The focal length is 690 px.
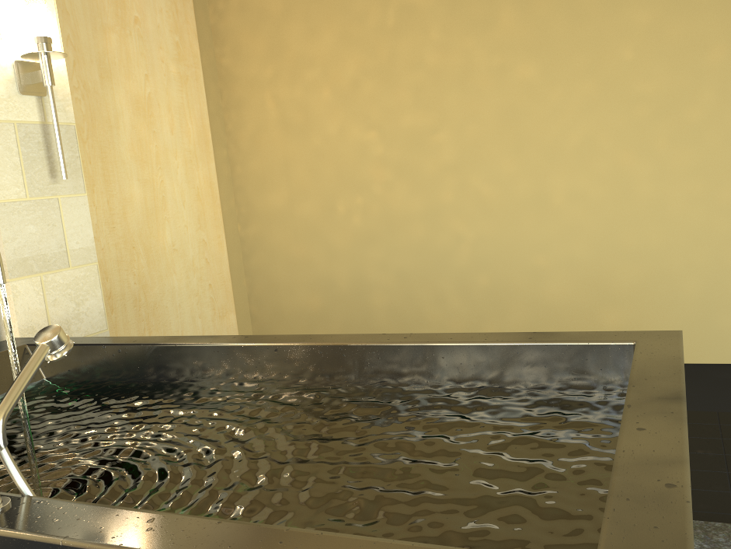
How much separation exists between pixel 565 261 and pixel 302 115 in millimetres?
1857

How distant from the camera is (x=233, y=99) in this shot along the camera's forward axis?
4.56m

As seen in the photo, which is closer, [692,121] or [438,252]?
[692,121]

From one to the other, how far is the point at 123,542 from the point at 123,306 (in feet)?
9.89

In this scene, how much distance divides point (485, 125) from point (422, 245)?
0.80 meters

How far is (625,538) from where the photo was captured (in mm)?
734

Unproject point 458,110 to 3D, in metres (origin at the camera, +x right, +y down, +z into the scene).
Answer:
(0.54, -0.95, 3.96)

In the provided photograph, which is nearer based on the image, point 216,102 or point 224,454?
point 224,454

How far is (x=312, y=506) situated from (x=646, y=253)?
304cm

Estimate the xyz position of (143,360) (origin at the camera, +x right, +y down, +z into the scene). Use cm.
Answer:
(-67, 26, 207)

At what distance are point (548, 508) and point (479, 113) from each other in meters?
3.16

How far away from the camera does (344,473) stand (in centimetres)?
126

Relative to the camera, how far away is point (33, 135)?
2832 mm

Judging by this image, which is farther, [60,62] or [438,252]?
[438,252]

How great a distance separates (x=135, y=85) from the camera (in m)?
3.85

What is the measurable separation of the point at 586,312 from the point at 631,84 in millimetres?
1243

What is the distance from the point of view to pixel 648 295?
12.2 feet

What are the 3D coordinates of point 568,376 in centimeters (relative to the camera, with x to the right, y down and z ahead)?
(46, 23, 156)

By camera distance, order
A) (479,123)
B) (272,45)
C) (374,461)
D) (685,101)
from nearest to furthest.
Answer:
(374,461) < (685,101) < (479,123) < (272,45)

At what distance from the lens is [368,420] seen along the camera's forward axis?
152cm

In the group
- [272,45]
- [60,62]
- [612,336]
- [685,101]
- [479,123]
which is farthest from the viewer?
[272,45]

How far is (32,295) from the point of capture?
2.80 meters

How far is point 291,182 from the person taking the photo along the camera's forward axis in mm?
4482
